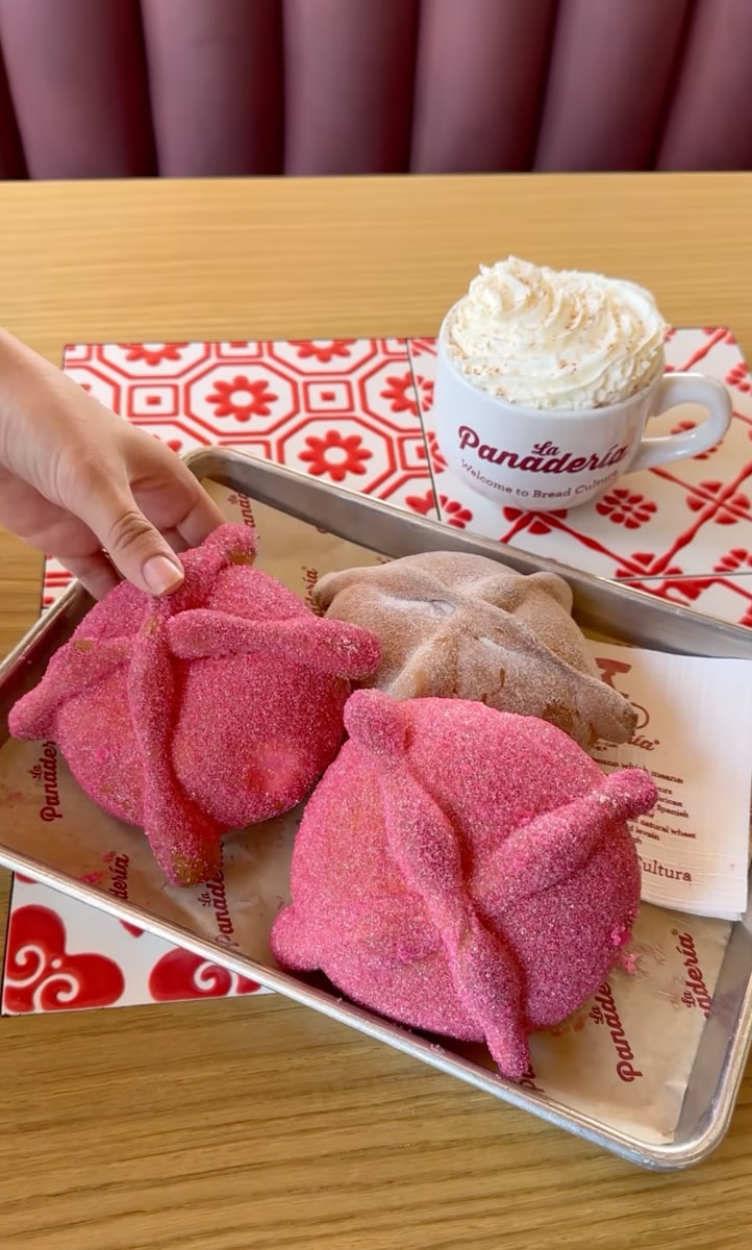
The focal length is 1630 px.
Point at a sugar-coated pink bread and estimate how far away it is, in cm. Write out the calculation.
Position in the image: (462, 870)
Edges: (305, 818), (631, 923)
Span in pixels = sqrt((631 - 305)**2 + (923 - 818)**2) = 342 px
Physical span ~ 12.5 cm
Distance = focal length * physical span / span in pixels = 1630 * 12.5 / 342 = 59.6 cm
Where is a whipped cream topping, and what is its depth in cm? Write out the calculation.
Position in the image: (556, 336)
Edges: (446, 326), (661, 346)
Span in pixels = sqrt((661 - 446)**2 + (346 - 326)**2) = 216 px
Physical span ~ 9.8 cm
Distance = focal length * physical span / span in pixels = 1630 * 9.8 / 216 = 74.0 cm
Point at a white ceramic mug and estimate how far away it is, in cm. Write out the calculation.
Position in the image: (564, 436)
Edges: (439, 442), (726, 429)
Span in pixels = sqrt((726 - 439)**2 + (442 - 429)**2) = 287 px
Physical span ~ 13.5 cm
Distance = focal length * physical span / span in pixels = 1630 * 13.5 / 287 = 76.7 cm
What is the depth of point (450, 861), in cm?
58.3
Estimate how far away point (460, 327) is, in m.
0.760
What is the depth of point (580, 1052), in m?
0.615
